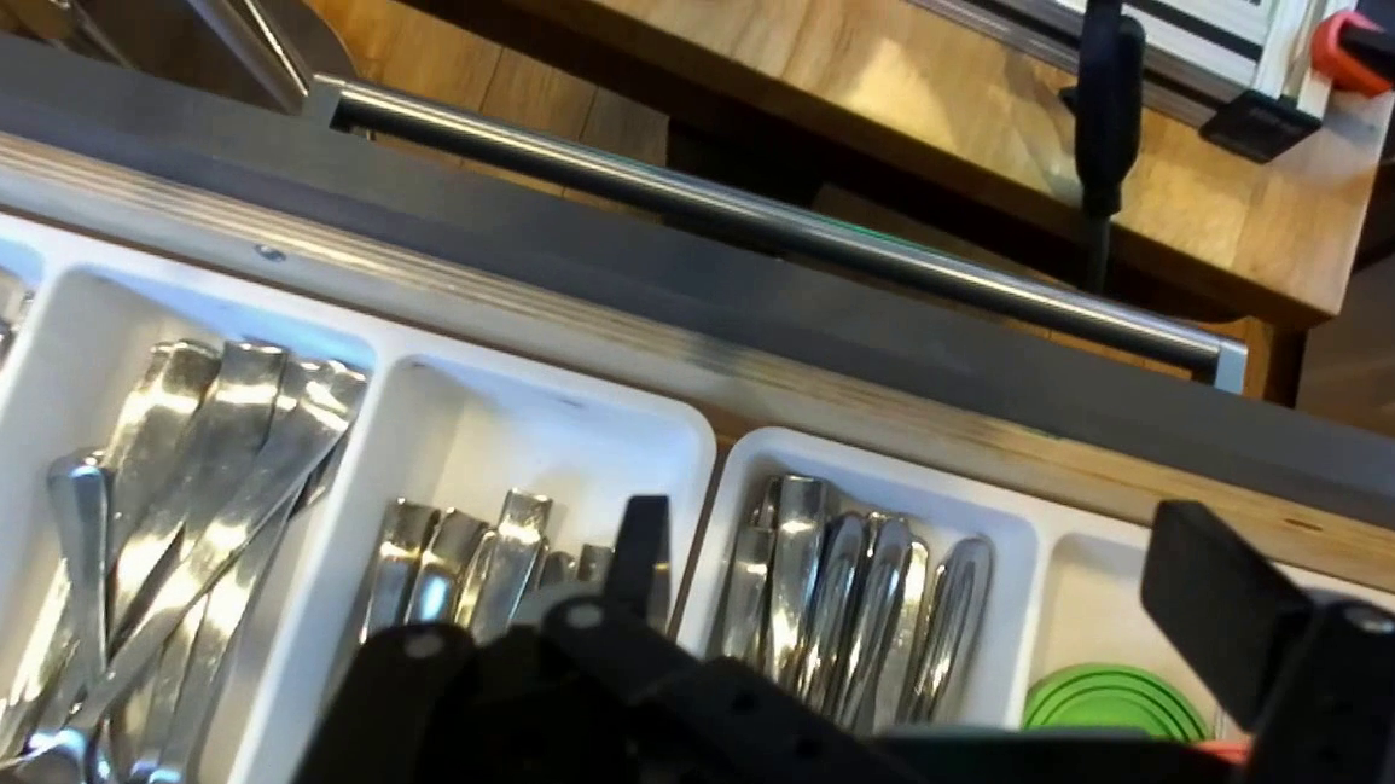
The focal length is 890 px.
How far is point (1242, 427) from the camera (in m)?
0.269
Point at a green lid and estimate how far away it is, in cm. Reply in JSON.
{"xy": [1115, 701], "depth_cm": 35.9}
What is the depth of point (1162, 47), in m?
0.414
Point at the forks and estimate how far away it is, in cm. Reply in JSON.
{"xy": [813, 580], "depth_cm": 34.3}
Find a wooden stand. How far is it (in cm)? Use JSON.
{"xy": [1230, 205], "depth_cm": 43.0}
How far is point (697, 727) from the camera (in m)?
0.087
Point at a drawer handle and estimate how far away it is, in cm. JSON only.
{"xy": [783, 224], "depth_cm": 30.0}
